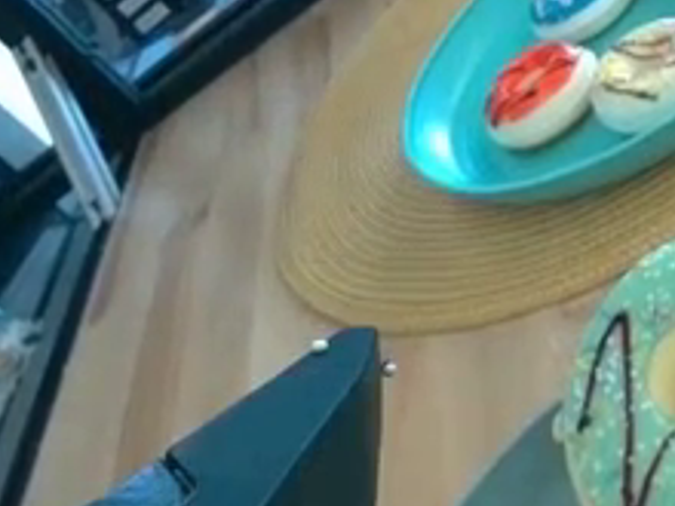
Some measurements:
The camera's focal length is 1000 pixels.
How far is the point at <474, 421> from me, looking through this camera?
roughly 12.3 inches
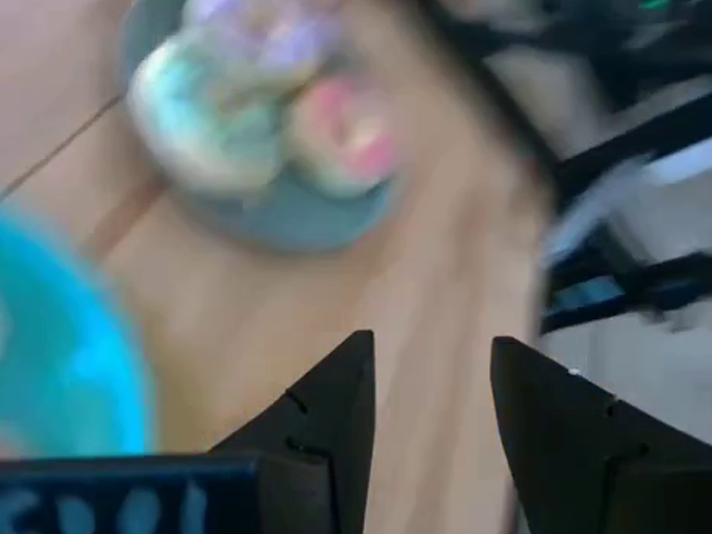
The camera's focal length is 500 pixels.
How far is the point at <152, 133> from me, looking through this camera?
roughly 12.7 inches
